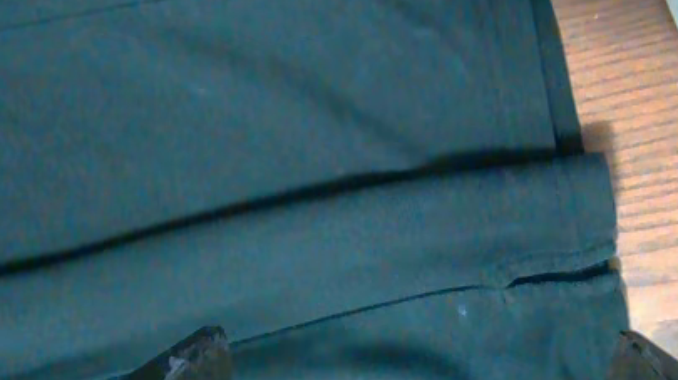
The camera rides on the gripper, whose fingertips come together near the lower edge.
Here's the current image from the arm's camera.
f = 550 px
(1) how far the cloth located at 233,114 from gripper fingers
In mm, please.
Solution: 166 mm
